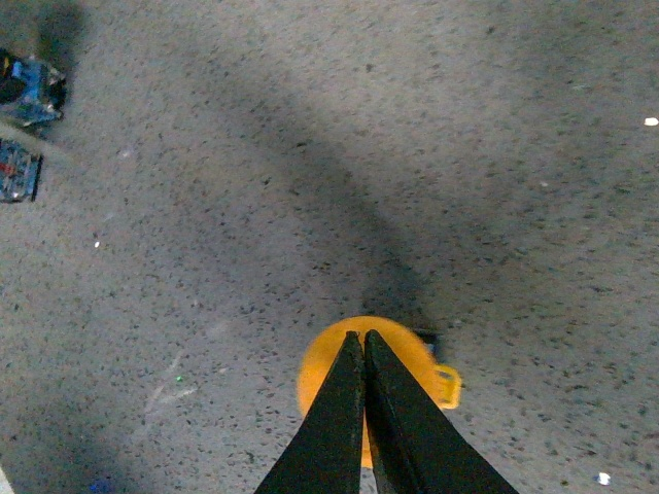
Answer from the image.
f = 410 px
How far back from the lens is the spot at <194, 411>? A rough figure will do.

approx. 20 centimetres

what is distance between the spot at <355, 357> and the spot at <211, 353>
A rough figure will do.

approx. 13 centimetres

Roughly how much farther back than the spot at <355, 357> is the spot at <211, 353>? A rough figure will do.

approx. 11 centimetres

What's the depth to the spot at <309, 433>? A rough figure will do.

approx. 7 centimetres

Quick one: depth of the spot at <177, 246>? A rough figure will do.

approx. 21 centimetres

The spot at <309, 433> from the spot at <321, 89>, distance? A rough figure will do.

approx. 17 centimetres

